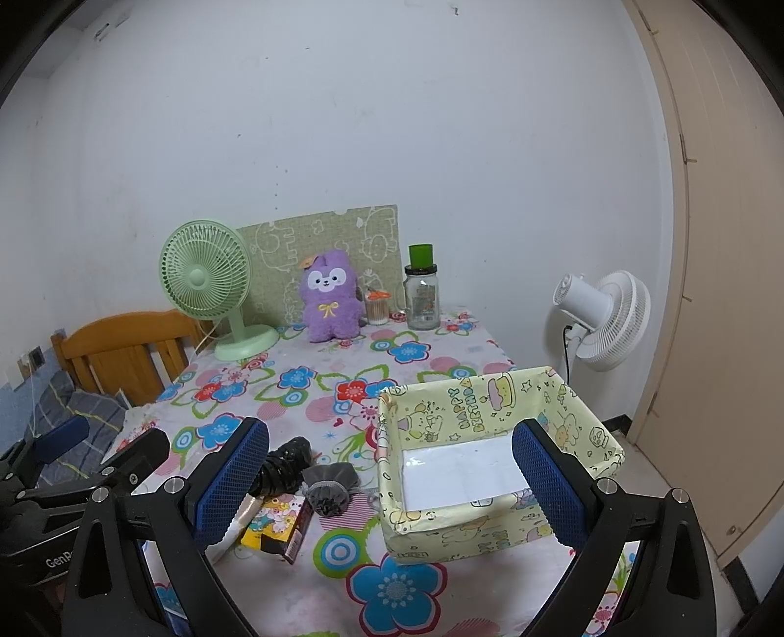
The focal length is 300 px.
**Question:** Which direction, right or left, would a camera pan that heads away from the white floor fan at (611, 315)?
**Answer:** Left

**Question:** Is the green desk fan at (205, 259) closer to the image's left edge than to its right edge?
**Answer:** Yes

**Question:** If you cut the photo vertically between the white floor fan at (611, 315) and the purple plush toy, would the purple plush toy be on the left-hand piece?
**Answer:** Yes

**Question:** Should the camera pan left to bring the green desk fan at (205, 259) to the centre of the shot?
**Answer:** Yes

